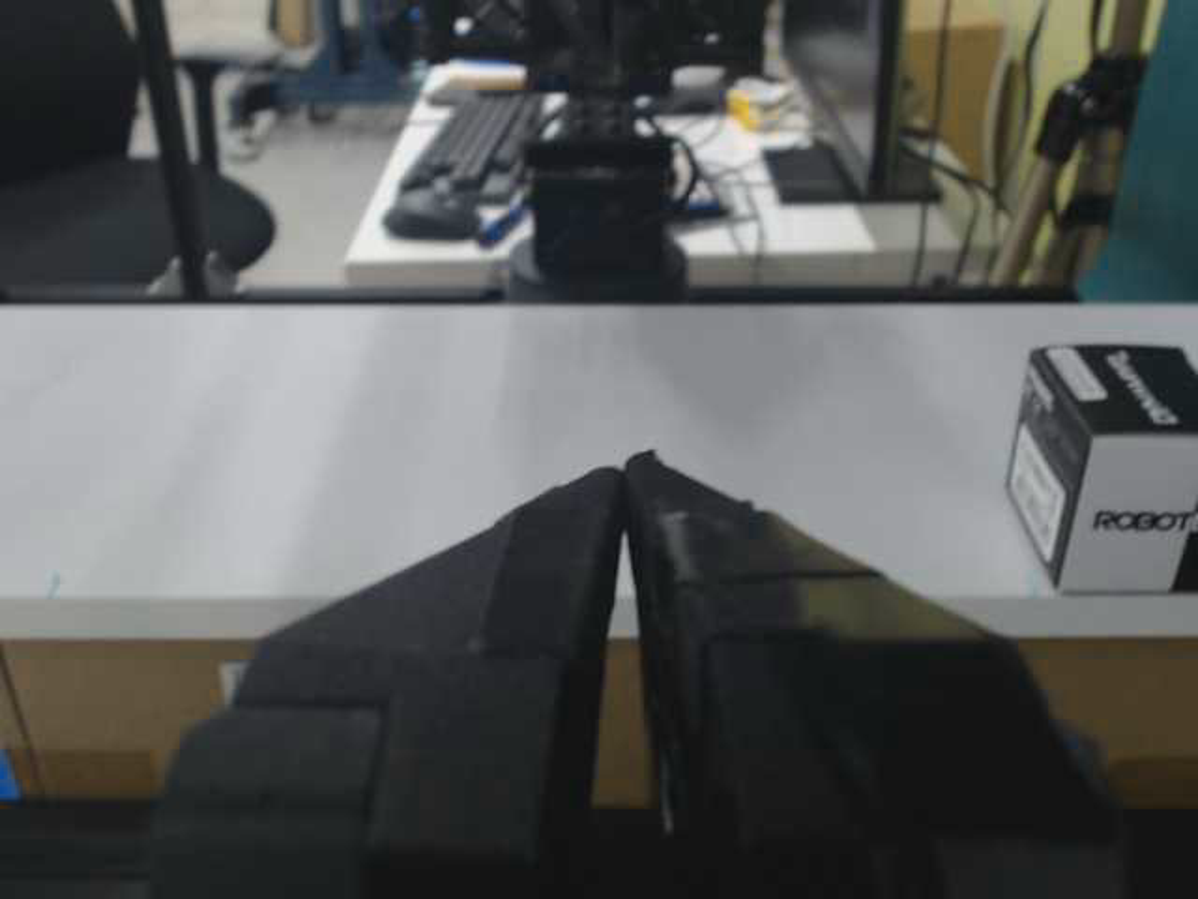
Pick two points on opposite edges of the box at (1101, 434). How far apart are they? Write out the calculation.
Physical size ≈ 7.9 cm
Opposite edges: (1101, 345), (1101, 592)
Apparent size = 592 - 345 = 247 px
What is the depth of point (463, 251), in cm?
111.8
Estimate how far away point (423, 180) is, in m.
1.204
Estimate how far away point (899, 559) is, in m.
0.388
